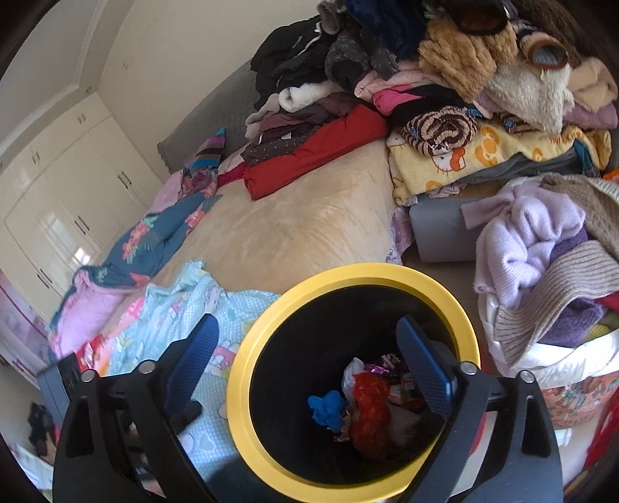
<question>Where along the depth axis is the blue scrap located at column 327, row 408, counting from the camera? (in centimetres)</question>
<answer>I'd say 32.8 cm.</answer>
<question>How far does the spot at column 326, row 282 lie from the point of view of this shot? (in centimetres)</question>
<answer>Approximately 30.0 cm.</answer>
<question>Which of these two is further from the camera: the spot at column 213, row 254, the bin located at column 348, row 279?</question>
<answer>The spot at column 213, row 254, it's more distant.</answer>
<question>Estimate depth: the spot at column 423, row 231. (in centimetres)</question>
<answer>Close to 64.1 cm.</answer>
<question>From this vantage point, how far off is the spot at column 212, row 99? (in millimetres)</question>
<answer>Estimated at 1324 mm.</answer>
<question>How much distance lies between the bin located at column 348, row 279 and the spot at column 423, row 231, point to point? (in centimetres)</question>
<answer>Looks like 46.6 cm.</answer>
